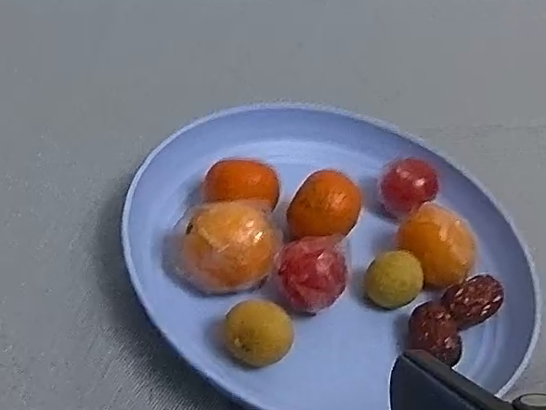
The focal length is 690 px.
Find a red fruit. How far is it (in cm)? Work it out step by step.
Position in the image: (308, 265)
Opposite edges: (299, 240), (326, 307)
Apparent size = √((326 − 299)² + (307 − 240)²) = 72 px
Actual size ≈ 3.1 cm
Depth = focal length × actual size / apparent size = 690 × 3.1 / 72 = 29.7 cm
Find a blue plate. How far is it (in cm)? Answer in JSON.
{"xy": [329, 387], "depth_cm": 27.4}
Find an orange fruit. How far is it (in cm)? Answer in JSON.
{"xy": [436, 235], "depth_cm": 30.6}
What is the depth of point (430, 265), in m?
0.306
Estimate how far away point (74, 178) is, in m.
0.349
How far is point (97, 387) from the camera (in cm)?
26.4
